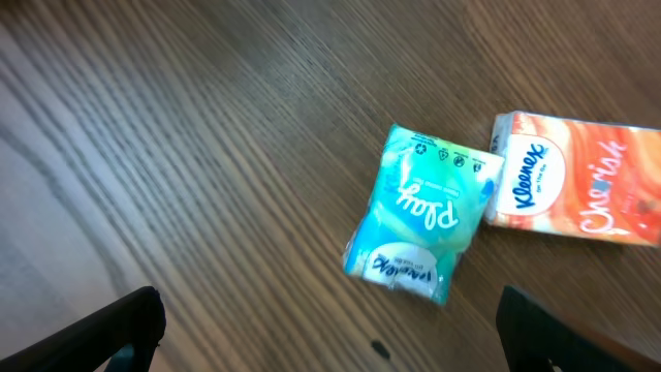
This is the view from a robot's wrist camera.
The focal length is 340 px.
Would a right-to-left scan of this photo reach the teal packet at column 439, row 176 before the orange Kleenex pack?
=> no
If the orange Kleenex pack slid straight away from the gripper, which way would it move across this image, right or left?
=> right
